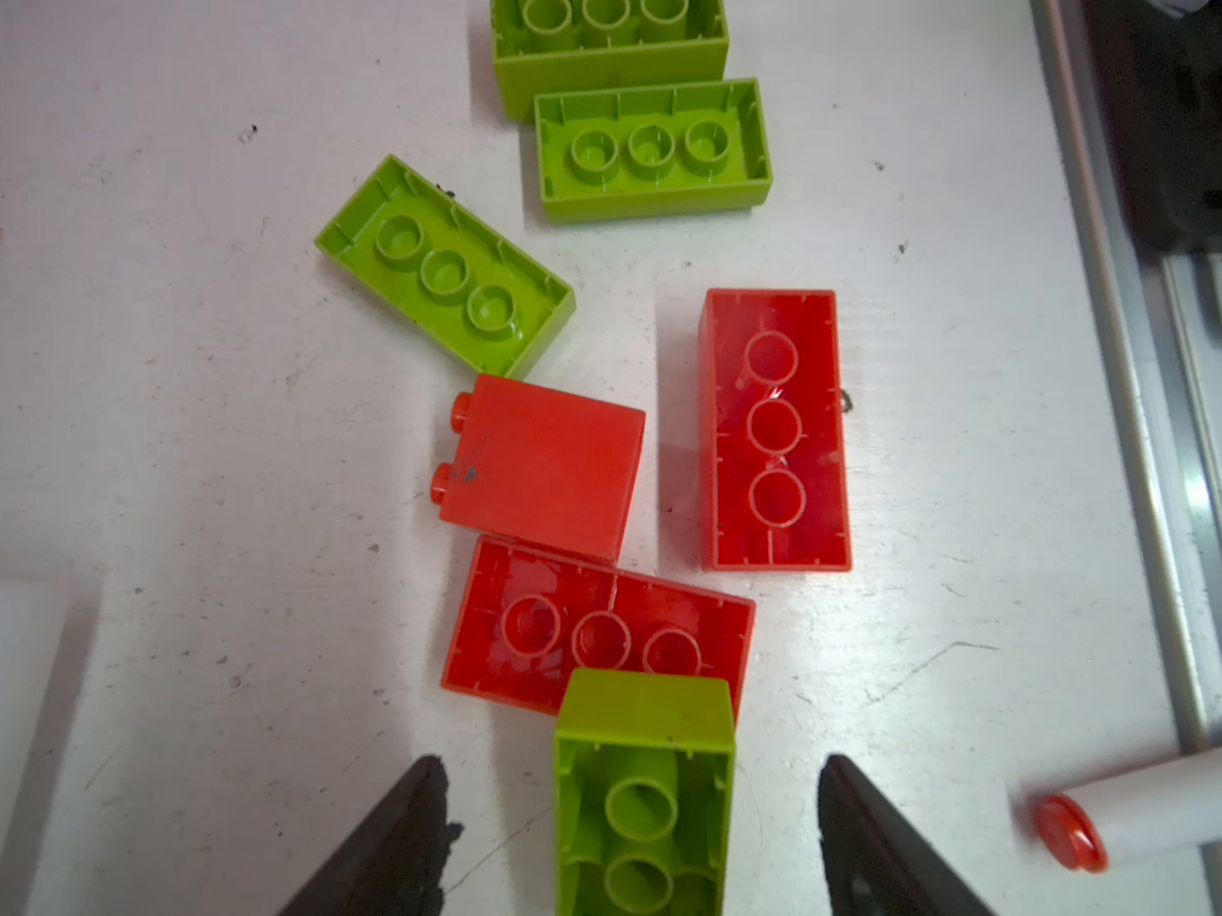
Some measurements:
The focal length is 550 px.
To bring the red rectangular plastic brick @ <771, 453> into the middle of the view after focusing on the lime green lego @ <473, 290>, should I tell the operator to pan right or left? right
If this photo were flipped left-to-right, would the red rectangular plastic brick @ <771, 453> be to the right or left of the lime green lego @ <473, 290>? left
